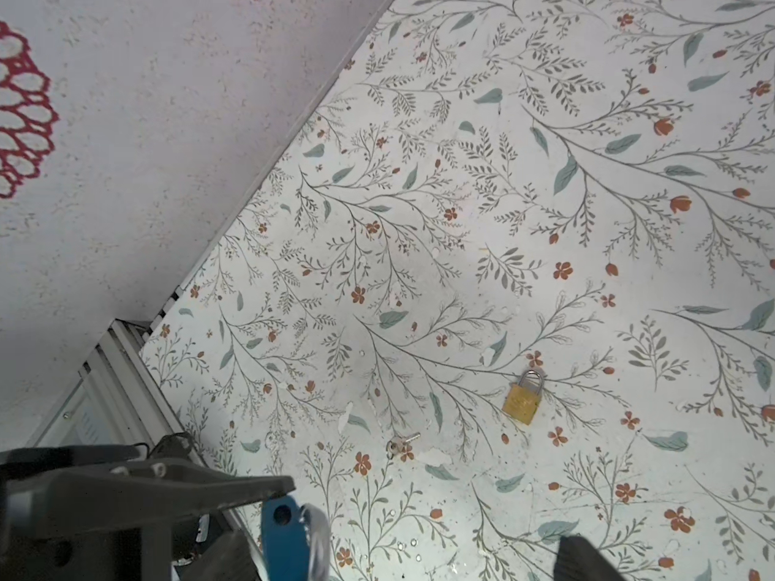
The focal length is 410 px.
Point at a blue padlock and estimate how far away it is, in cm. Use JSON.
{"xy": [295, 528], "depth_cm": 14.7}
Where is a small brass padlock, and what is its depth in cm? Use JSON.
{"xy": [524, 395], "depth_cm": 34.4}
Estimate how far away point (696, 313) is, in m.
0.321
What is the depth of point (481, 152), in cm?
43.5
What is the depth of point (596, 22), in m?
0.426
